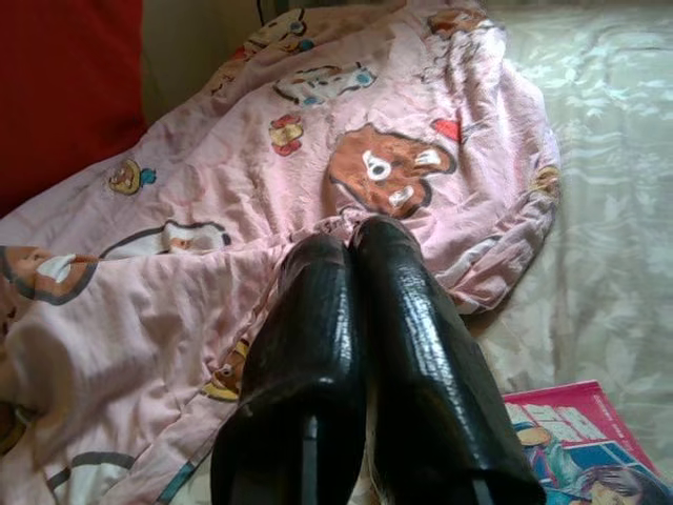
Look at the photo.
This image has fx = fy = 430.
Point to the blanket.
(378,157)
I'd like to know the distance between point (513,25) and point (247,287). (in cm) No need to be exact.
94
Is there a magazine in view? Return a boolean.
true
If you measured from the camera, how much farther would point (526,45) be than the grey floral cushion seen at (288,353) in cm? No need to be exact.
not visible
